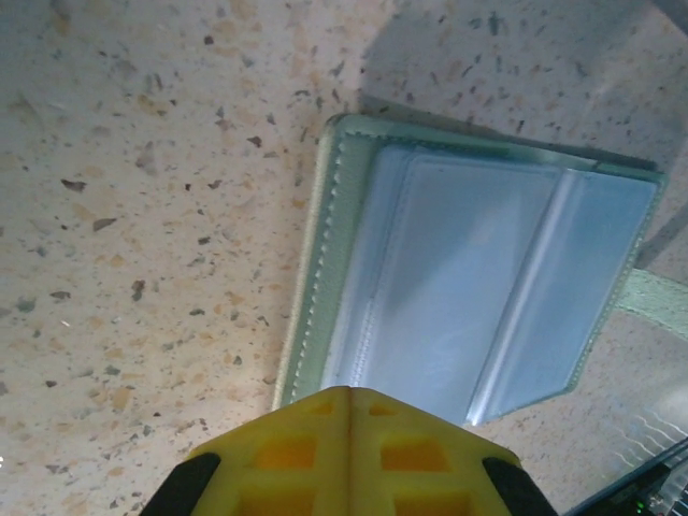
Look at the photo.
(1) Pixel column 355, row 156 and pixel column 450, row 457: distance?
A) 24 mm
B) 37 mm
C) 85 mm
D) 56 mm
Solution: D
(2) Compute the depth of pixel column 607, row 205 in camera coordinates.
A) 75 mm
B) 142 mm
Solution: B
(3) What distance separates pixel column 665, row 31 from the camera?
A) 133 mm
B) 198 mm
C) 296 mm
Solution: A
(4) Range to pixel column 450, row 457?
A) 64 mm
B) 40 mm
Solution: A
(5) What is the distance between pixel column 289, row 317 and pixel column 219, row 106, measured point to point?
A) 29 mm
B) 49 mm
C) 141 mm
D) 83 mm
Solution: B
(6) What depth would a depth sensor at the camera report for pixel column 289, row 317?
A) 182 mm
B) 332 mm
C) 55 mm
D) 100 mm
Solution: D
